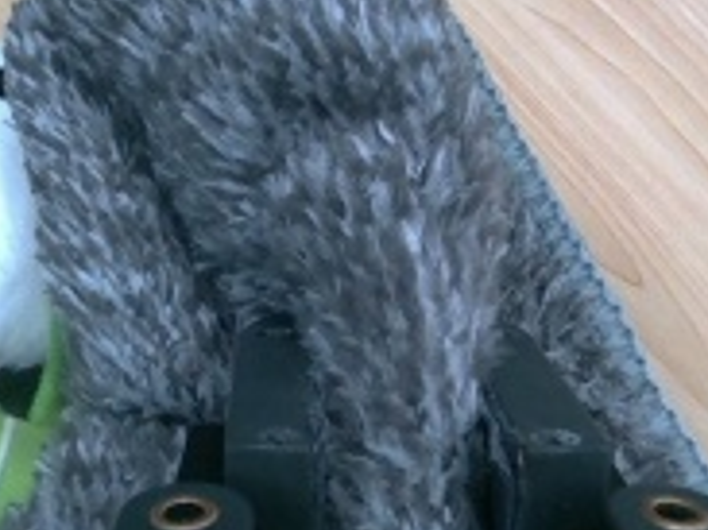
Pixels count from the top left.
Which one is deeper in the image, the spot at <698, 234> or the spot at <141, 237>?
spot at <698, 234>
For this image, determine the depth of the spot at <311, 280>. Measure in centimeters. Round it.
9
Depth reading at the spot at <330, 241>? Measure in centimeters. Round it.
9
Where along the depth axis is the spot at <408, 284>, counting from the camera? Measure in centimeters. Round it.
9
